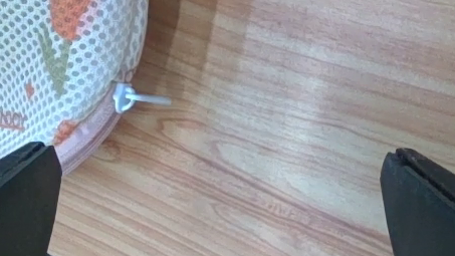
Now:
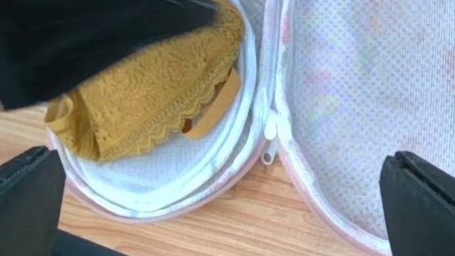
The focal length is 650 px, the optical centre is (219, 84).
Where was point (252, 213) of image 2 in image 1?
[142, 188]
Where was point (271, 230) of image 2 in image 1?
[168, 217]
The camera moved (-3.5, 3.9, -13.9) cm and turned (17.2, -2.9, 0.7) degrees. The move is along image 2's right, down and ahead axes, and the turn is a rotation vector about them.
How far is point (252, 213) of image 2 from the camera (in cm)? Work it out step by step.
Match in image 1: (142, 188)
Lens distortion: small
Without the rotation = (142, 188) rotated by (-17.2, 2.9, -0.7) degrees = (172, 405)
Parallax in y = 405 − 213 = 192 px
Pixels from centre = 405 − 84 = 321 px
Depth = (focal length × move down − pixels from centre × move ahead) / parallax = (650 × 3.9 − 321 × (-13.9)) / 192 = (2535 − (-4461.9)) / 192 = 6996.9 / 192 = 36.4 cm
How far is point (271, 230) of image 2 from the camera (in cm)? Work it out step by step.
Match in image 1: (168, 217)
Lens distortion: small
Without the rotation = (168, 217) rotated by (-17.2, 2.9, -0.7) degrees = (200, 441)
Parallax in y = 441 − 230 = 211 px
Pixels from centre = 441 − 84 = 357 px
Depth = (focal length × move down − pixels from centre × move ahead) / parallax = (650 × 3.9 − 357 × (-13.9)) / 211 = (2535 − (-4962.3)) / 211 = 7497.3 / 211 = 35.5 cm
